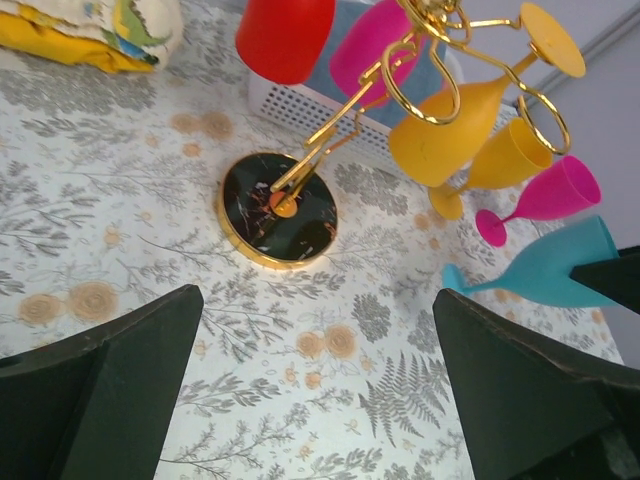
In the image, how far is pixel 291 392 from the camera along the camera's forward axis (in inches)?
16.03

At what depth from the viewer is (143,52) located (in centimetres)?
45.0

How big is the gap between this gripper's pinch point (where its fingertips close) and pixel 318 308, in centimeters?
31.9

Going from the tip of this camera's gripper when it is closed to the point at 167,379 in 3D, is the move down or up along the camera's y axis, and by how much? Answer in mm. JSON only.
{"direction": "down", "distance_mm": 23}

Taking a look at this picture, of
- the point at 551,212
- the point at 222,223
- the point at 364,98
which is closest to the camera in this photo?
the point at 364,98

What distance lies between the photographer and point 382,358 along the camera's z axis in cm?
47.6

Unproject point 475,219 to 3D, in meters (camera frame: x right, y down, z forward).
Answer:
(0.268, -0.045, 0.678)

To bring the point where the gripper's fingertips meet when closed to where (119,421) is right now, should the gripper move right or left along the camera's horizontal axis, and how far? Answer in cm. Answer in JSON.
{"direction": "left", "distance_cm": 4.4}

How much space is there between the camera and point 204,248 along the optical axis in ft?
1.403

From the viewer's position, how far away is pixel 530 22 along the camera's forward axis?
11.68 inches

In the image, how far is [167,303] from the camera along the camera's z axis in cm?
12.0

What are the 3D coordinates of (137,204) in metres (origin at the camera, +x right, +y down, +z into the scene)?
(-0.197, -0.043, 0.412)

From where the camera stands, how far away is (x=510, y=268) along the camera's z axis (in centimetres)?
42.6

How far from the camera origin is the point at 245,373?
1.292 ft

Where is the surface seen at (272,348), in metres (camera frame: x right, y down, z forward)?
(-0.053, 0.111, 0.417)

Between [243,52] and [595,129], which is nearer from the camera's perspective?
[243,52]

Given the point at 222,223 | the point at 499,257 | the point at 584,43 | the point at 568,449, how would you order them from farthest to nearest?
the point at 584,43
the point at 499,257
the point at 222,223
the point at 568,449

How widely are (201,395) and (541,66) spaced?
0.963 m

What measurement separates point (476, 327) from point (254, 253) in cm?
34.8

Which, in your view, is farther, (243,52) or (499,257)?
(499,257)

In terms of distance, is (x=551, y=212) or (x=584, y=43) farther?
(x=584, y=43)

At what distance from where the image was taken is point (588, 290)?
0.366m

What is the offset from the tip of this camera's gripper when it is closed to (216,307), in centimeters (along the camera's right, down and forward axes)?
(-10.7, 4.7, 25.8)

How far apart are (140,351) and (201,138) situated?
427 millimetres

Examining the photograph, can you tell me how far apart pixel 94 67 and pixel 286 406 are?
0.445 m

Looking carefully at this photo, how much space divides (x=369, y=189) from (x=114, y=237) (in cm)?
35.0

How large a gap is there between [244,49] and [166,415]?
33.7 centimetres
